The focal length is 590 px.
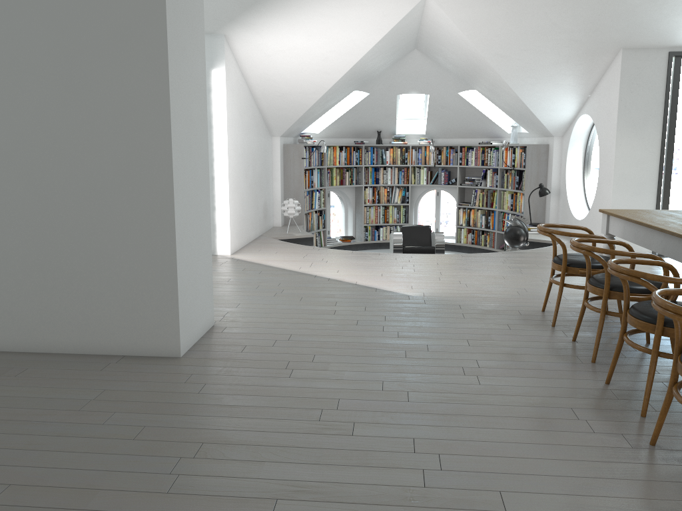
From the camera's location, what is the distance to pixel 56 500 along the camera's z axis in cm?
224

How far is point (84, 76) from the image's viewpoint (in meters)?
3.53

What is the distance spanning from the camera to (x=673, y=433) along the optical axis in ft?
9.05

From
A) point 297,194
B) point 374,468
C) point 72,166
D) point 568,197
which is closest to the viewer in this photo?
point 374,468

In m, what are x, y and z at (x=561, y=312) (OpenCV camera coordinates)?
(1.78, 0.60, 4.77)

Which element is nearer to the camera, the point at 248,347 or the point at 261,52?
the point at 248,347

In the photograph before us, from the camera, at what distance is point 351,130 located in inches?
443

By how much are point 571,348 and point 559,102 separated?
5.18 metres

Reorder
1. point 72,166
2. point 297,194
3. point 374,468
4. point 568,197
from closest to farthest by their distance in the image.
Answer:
point 374,468 → point 72,166 → point 568,197 → point 297,194

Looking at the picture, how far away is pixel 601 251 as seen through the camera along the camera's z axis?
355 centimetres

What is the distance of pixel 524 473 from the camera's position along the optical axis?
2421mm

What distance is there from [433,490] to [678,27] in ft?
20.4

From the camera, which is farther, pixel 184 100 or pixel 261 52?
pixel 261 52

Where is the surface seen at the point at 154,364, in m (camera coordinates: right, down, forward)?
(-1.14, 0.78, 3.61)

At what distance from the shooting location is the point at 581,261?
433 centimetres

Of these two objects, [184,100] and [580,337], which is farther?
[580,337]

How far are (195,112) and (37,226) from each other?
123cm

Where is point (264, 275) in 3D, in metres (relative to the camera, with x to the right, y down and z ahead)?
(-0.80, 0.39, 6.13)

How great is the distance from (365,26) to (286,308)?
11.5ft

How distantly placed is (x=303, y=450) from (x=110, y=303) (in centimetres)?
180

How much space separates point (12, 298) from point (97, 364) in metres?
0.75

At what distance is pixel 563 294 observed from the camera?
5.35 meters

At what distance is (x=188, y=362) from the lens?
365 centimetres
